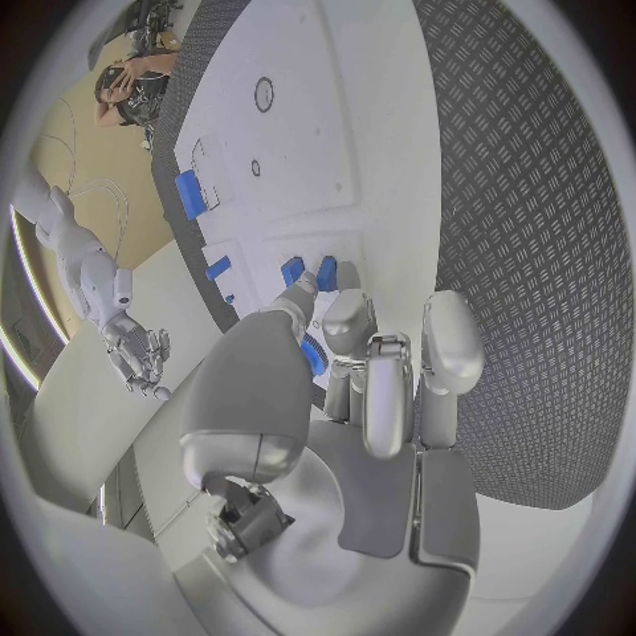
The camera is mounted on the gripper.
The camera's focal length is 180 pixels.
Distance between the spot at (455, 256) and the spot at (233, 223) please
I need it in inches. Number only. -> 9.3
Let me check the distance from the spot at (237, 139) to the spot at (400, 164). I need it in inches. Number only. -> 5.8
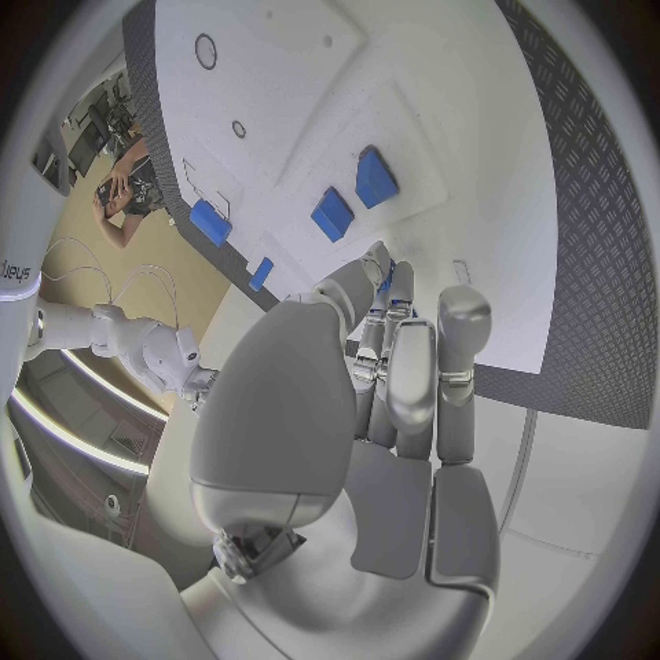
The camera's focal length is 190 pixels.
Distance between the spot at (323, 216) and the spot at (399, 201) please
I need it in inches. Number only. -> 1.7
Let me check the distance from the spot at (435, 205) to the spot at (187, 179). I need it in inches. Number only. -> 9.8
